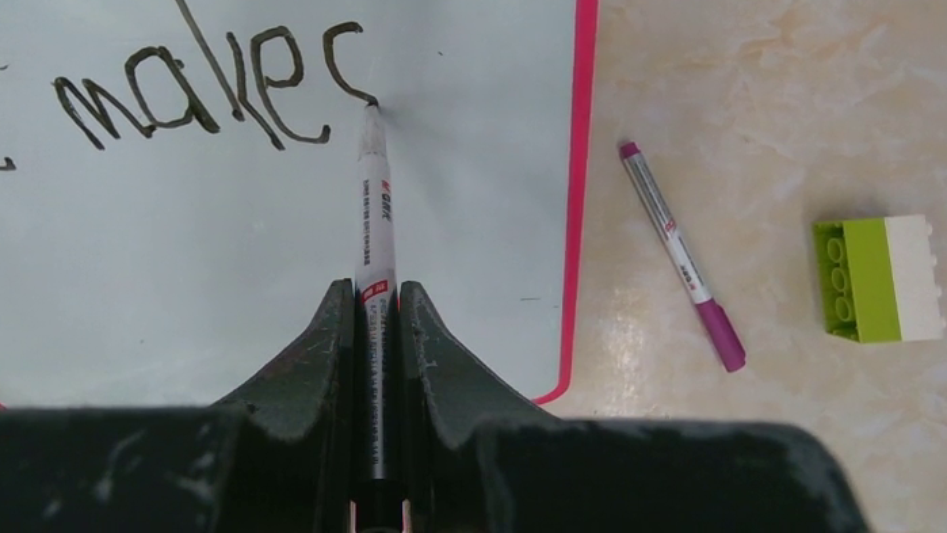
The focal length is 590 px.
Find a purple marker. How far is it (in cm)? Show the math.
Location: (679, 251)
Opposite edges: (625, 141), (739, 369)
Span in pixels = sqrt((739 - 625)^2 + (369 - 141)^2) = 255 px
True span ≈ 14.2 cm
Distance from the camera = focal length * true span / span in pixels = 590 * 14.2 / 255 = 32.9 cm
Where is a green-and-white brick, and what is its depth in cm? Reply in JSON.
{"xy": [879, 278], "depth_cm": 29.4}
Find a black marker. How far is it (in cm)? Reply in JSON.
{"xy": [373, 208], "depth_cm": 15.6}
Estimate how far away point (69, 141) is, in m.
0.218
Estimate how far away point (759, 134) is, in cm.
33.6
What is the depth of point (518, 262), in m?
0.245
